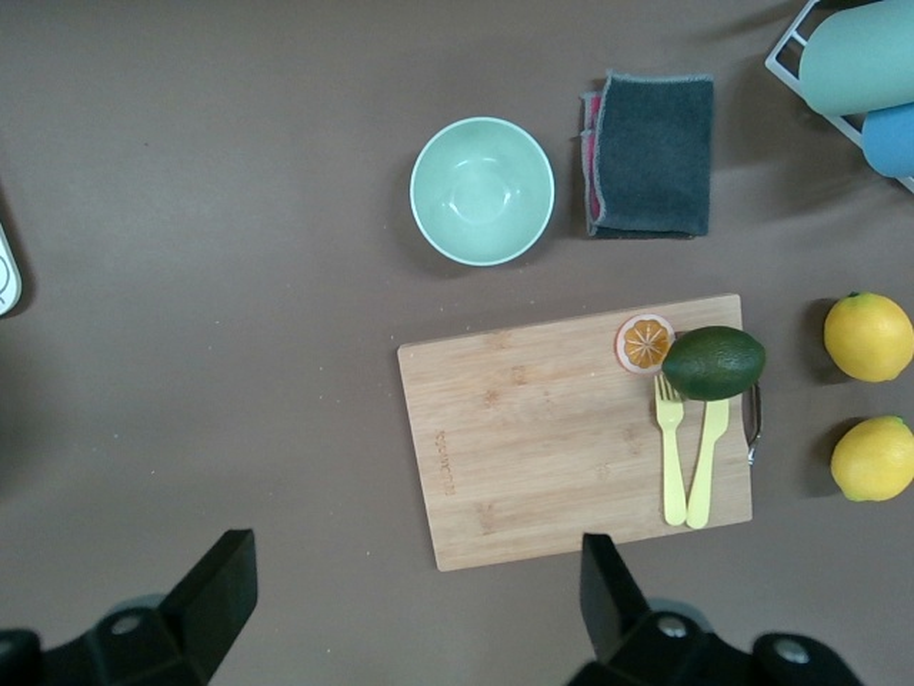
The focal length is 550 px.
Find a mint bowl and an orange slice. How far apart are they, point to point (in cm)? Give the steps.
Mint bowl: at (480, 185), depth ~ 49.6 cm
Orange slice: at (646, 336), depth ~ 52.1 cm
Difference across the image ~ 20.8 cm
Depth difference = 52.1 - 49.6 = 2.5 cm
Total distance = sqrt(difference across the image**2 + depth difference**2) = sqrt(20.8**2 + 2.5**2) = 20.9 cm
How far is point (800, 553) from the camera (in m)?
0.586
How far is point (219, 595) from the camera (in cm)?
12.7
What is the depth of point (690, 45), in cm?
49.1
